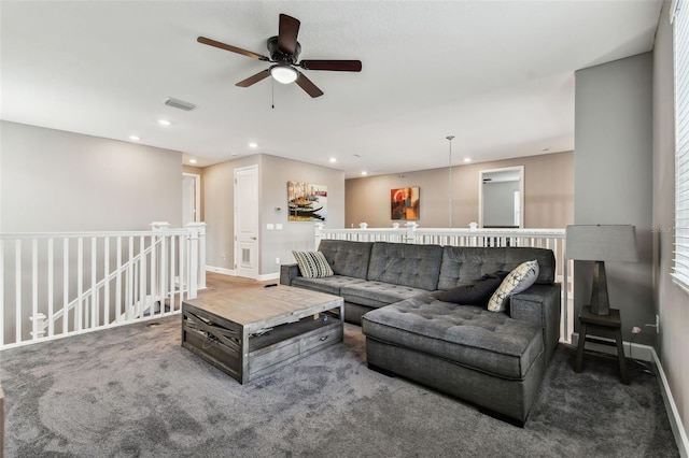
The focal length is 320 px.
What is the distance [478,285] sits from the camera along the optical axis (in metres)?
2.59

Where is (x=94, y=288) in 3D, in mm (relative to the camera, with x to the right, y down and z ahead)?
(-2839, 678, 3609)

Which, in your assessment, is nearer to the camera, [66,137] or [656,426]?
[656,426]

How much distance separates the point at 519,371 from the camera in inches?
66.3

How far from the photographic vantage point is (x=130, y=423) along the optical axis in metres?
1.75

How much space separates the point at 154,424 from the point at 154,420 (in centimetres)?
3

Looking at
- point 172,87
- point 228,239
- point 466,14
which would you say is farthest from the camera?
point 228,239

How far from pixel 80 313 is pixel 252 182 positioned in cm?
398

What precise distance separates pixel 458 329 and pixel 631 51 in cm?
278

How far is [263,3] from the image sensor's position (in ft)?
6.93

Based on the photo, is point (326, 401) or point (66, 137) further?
point (66, 137)

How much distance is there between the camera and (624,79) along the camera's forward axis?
2.76 metres

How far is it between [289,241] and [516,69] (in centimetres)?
523

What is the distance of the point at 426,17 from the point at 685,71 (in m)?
1.48

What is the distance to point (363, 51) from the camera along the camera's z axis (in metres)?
2.66

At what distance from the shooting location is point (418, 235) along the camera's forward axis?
4.68 metres

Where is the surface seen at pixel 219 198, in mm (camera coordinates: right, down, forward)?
(-2970, -727, 7535)

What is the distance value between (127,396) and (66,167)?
4722mm

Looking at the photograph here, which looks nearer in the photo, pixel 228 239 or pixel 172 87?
pixel 172 87

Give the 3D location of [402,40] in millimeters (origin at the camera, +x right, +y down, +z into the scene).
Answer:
(451, -1481, 2494)

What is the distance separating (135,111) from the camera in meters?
4.08

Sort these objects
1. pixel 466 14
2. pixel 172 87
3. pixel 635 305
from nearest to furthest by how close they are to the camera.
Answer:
pixel 466 14
pixel 635 305
pixel 172 87

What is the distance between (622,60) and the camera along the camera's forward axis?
276 cm
